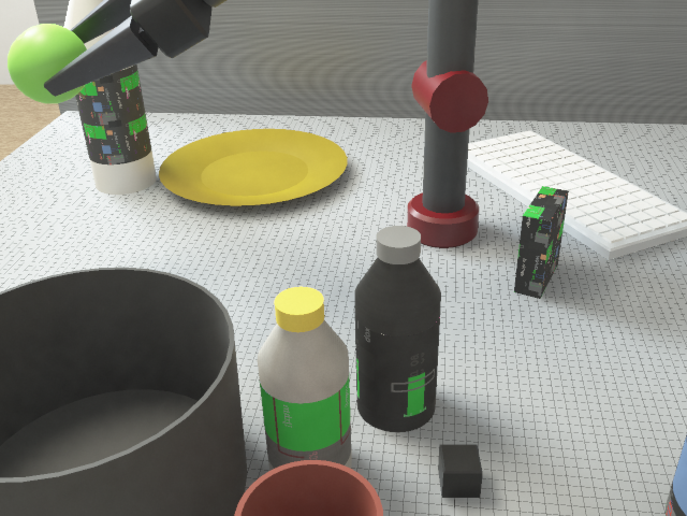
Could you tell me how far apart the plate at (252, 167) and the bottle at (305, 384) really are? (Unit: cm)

55.1 centimeters

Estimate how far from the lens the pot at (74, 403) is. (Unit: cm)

56.8 centimeters

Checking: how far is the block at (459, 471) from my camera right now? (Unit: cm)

47.2 centimeters

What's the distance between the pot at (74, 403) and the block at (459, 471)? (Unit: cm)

30.2 centimeters

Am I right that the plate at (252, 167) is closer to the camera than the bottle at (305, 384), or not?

no

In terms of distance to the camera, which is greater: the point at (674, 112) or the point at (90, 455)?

the point at (674, 112)

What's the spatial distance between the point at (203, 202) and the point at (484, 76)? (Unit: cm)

46.6 centimeters

